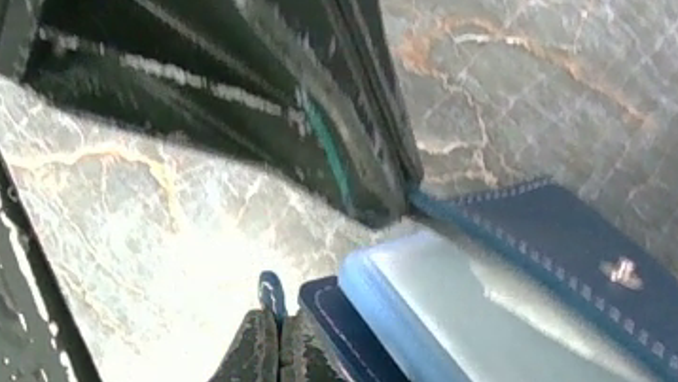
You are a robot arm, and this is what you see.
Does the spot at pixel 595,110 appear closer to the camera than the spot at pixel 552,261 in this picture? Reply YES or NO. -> NO
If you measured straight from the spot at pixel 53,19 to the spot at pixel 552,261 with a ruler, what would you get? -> 9.2 cm
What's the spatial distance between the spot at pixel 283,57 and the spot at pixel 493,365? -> 6.9 cm
